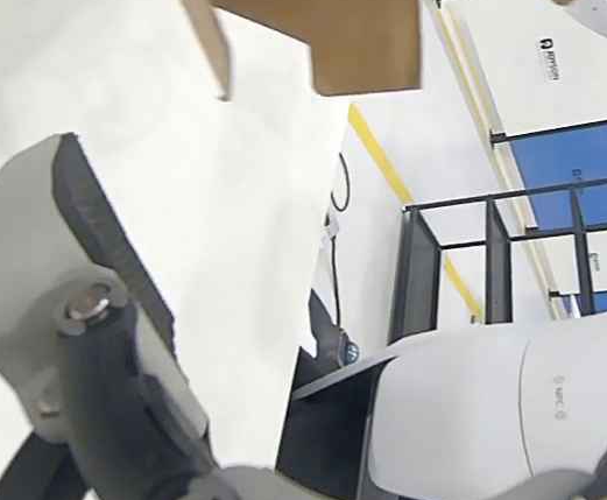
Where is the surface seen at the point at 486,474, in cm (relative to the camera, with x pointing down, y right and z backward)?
(20.7, 16.7, -52.7)

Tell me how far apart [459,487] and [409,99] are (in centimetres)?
234.0

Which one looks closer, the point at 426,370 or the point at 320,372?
the point at 426,370

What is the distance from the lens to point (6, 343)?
87mm

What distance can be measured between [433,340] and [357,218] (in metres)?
1.40

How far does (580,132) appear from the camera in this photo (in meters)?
3.75

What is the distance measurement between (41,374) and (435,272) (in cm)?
246.1

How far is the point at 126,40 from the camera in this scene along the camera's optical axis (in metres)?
0.34

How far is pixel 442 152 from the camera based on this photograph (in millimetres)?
3022

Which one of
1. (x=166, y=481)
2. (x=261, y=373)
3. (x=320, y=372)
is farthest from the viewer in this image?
(x=320, y=372)

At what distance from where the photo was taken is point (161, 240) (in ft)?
1.20

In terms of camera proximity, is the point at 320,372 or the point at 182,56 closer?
the point at 182,56

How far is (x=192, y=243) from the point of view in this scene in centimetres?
39.2

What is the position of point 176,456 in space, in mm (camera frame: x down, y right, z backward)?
(25, -15, -77)

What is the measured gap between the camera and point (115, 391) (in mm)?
81

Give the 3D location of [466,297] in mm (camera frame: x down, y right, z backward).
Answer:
(271, 889, -3055)

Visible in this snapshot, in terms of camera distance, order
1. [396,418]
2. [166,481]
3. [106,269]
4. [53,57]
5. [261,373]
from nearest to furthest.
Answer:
[166,481] < [106,269] < [53,57] < [261,373] < [396,418]

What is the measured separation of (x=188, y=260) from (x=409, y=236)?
6.656 ft

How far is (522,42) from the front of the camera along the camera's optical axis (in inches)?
134.62

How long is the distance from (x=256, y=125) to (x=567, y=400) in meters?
0.37

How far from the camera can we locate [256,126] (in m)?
0.47

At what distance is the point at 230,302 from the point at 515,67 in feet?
12.18

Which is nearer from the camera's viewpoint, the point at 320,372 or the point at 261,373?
the point at 261,373
